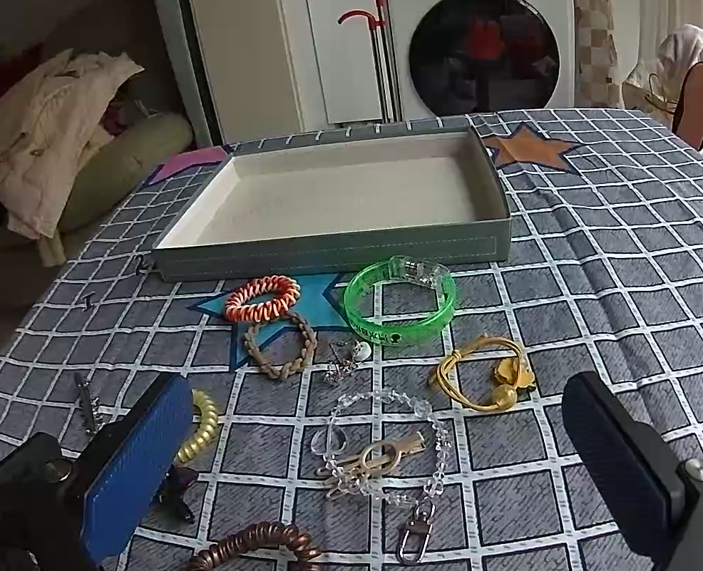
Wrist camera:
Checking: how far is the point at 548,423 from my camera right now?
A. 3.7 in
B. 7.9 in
B
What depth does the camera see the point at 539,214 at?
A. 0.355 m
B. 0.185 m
A
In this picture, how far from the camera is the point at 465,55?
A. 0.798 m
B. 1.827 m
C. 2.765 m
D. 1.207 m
D
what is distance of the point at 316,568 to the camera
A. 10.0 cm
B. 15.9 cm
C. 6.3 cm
B
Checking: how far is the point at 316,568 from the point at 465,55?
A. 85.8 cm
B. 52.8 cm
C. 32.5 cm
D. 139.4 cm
D
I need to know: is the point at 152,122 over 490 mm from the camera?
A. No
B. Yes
B
